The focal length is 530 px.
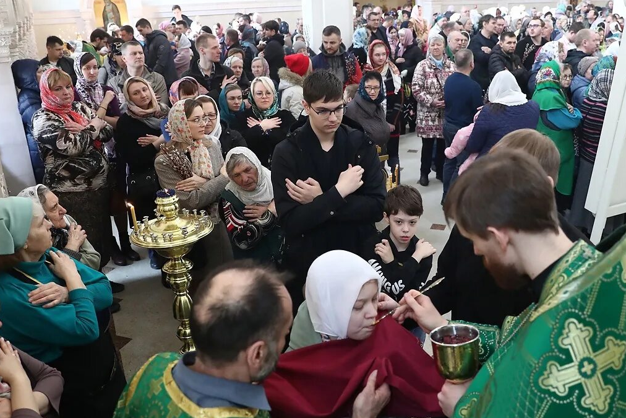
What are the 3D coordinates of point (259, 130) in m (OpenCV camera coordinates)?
(-0.42, -0.62, 4.18)

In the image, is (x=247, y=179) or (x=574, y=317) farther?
(x=247, y=179)

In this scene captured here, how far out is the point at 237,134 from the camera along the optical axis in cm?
398

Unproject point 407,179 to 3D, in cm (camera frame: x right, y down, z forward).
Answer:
(116, -36, 649)

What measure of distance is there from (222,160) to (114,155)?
1381 millimetres

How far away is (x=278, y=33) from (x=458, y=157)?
4.95 m

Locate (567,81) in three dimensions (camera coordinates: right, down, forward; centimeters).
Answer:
(253, -127, 525)

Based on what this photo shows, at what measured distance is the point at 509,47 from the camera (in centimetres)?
663

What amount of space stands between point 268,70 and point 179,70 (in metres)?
2.41

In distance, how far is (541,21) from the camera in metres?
7.99

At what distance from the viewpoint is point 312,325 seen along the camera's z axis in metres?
1.86

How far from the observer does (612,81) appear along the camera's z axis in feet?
12.4

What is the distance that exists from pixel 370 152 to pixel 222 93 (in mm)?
2349

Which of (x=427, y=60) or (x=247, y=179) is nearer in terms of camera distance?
(x=247, y=179)

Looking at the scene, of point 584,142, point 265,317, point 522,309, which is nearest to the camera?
point 265,317

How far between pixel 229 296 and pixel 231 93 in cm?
341

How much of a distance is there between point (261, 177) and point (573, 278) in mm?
2302

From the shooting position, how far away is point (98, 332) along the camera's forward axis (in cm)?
217

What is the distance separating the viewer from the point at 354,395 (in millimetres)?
1522

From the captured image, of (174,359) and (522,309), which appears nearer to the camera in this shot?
(174,359)

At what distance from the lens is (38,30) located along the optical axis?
703 inches

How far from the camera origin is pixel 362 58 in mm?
6887

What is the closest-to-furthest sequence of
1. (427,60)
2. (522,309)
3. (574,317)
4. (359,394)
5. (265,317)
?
(574,317) → (265,317) → (359,394) → (522,309) → (427,60)
